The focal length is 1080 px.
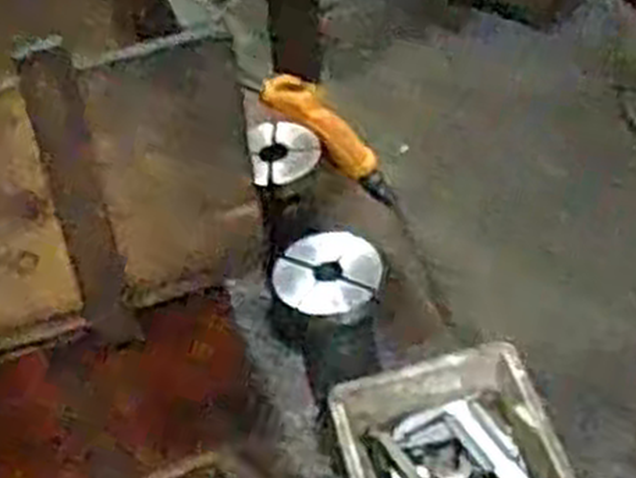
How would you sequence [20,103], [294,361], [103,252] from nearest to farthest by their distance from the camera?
[20,103]
[103,252]
[294,361]

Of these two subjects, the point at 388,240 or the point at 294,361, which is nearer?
the point at 294,361

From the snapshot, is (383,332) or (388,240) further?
(388,240)

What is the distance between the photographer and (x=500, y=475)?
2.135ft

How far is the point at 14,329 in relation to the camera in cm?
55.6

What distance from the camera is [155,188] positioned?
21.09 inches

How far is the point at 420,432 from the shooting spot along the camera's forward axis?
2.268ft

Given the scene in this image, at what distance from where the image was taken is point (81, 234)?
0.530 meters

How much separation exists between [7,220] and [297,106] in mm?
400

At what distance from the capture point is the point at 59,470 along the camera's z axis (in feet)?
2.220

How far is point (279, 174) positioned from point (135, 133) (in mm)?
268

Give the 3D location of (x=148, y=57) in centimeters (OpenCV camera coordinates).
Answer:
(-7.8, -8.4, 49.8)

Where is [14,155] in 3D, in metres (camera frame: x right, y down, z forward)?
(-0.141, -0.039, 0.502)

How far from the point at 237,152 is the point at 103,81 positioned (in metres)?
0.093

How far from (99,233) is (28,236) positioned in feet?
0.112

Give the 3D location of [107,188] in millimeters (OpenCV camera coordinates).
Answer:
(-101, -24, 520)

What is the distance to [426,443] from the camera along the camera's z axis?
686mm

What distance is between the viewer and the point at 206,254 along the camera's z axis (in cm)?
57.4

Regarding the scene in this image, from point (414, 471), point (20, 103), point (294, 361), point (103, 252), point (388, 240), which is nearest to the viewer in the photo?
point (20, 103)

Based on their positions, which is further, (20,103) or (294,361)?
(294,361)

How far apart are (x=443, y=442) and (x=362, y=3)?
1.810 m

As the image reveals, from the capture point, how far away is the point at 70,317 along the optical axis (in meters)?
0.555
